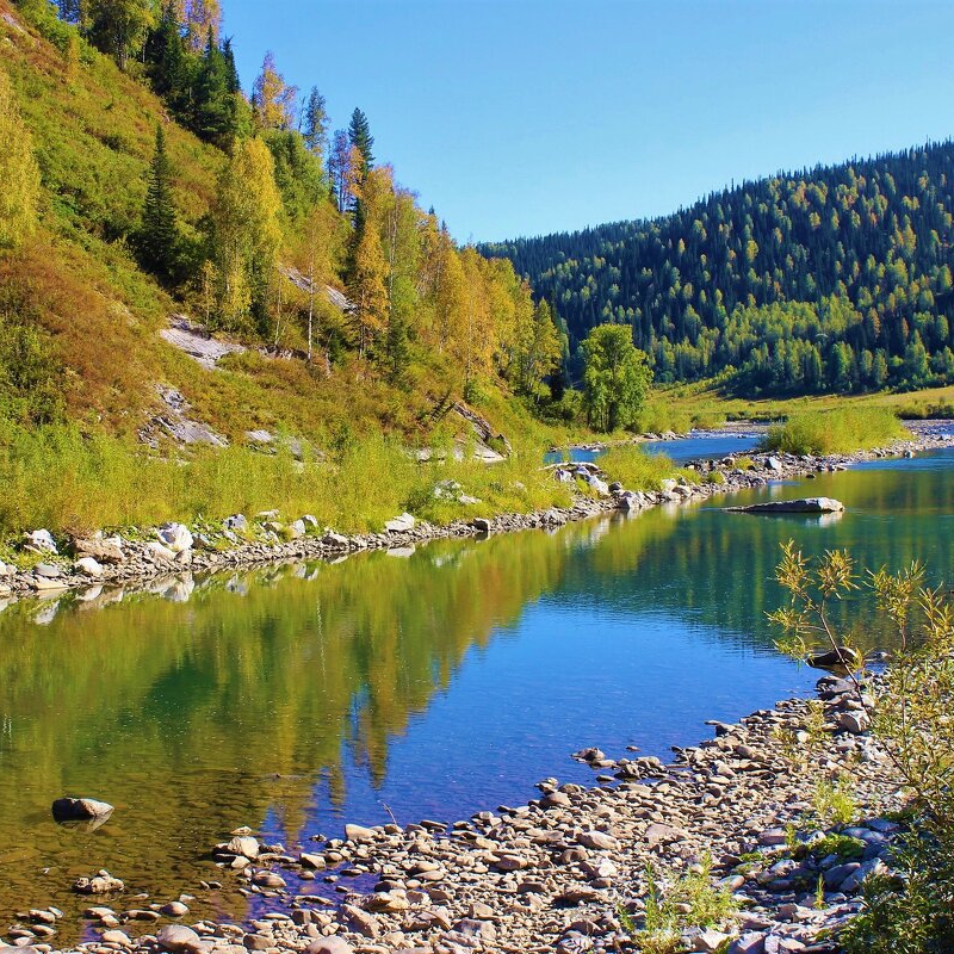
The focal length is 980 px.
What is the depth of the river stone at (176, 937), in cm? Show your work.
Edges: (156, 939), (200, 939)
Actual span ≈ 36.6 cm
Span in pixels = 200 - 156 = 44 px
Depth = focal length · actual span / span in pixels = 980 · 36.6 / 44 = 815.2 cm
